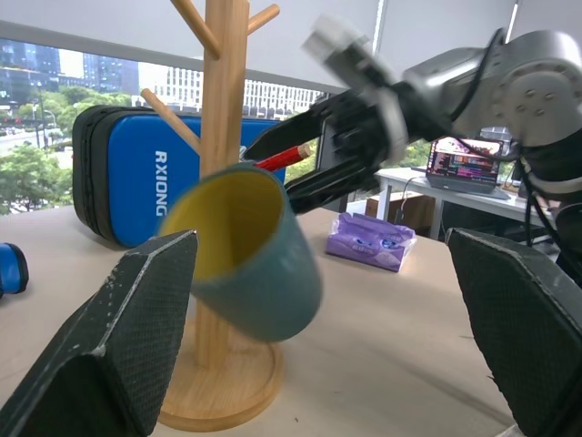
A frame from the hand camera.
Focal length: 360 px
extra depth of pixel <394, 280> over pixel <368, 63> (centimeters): 27.9
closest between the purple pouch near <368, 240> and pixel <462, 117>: pixel <462, 117>
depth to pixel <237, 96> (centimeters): 23.4
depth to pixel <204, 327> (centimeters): 28.4
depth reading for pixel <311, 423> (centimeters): 26.3
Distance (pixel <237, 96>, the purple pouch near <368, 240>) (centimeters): 37.0
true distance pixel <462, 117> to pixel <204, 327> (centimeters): 26.1
